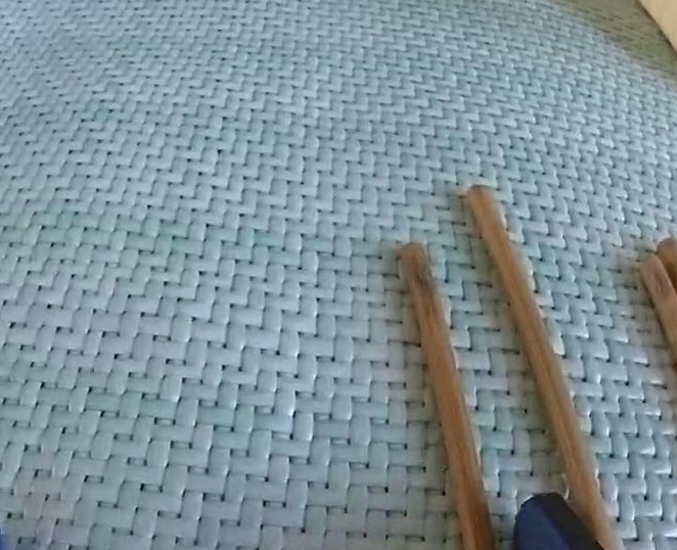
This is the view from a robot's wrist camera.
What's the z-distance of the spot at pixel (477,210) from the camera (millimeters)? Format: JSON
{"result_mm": 160}
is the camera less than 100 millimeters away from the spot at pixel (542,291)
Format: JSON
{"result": false}
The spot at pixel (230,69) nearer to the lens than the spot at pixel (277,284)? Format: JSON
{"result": false}
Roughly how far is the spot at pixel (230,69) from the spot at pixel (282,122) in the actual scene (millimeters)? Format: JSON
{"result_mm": 32}
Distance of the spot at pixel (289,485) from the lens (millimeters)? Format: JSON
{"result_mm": 114}
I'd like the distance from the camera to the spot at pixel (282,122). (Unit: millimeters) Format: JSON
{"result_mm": 177}
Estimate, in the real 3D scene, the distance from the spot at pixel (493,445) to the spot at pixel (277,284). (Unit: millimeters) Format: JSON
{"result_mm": 59}
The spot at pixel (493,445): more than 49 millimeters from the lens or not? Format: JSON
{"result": true}
